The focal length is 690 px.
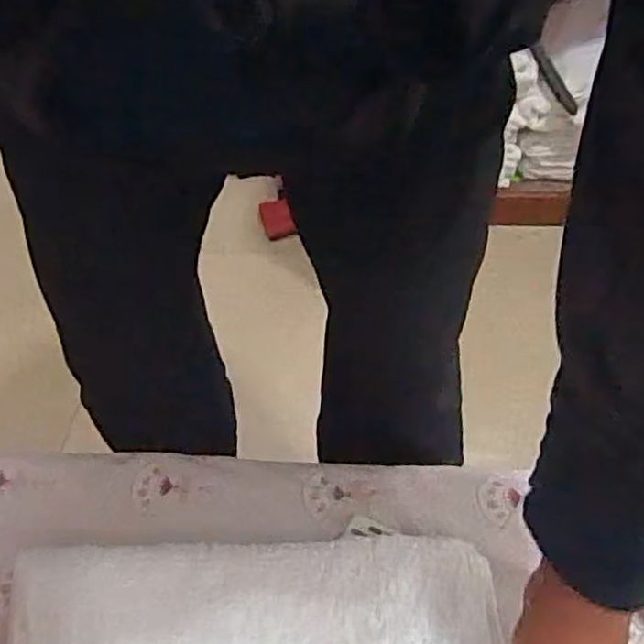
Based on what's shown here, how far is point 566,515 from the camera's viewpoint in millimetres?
346

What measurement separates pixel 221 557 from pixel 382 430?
22.7cm

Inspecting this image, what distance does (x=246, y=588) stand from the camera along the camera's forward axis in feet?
1.575

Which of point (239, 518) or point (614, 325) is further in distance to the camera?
point (239, 518)

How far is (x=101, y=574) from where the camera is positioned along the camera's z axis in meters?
0.476

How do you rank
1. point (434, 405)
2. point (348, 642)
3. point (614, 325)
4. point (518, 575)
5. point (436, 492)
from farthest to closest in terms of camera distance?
point (434, 405) → point (436, 492) → point (518, 575) → point (348, 642) → point (614, 325)

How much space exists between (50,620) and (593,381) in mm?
384

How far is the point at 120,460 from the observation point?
629 millimetres

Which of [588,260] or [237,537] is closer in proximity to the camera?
[588,260]

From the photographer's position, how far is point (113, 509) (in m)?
0.584

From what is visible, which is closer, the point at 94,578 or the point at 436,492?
the point at 94,578

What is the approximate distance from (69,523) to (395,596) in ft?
0.960

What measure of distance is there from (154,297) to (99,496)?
18.6cm

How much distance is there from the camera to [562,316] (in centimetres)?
34.1

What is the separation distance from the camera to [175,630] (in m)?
0.458

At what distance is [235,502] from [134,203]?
273 millimetres

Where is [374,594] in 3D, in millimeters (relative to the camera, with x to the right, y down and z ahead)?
(37, 194, 477)

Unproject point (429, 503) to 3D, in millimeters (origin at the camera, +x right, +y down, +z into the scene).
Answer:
(91, 155, 578)

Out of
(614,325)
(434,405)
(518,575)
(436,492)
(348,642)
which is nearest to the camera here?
(614,325)

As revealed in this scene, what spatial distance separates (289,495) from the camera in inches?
23.08

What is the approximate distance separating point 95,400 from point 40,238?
17.9 centimetres

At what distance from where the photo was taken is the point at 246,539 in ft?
1.838

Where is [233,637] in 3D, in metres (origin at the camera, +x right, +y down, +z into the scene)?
(-0.061, 0.217, 0.457)
